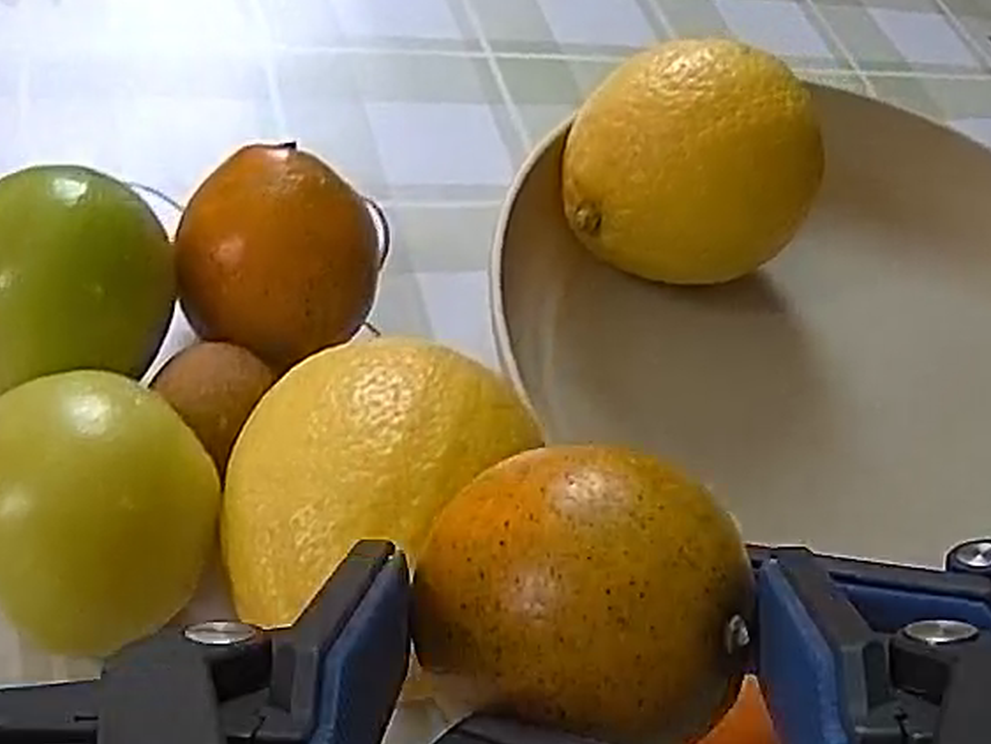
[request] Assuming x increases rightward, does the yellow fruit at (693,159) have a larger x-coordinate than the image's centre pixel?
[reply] yes
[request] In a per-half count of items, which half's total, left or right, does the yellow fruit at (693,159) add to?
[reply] right
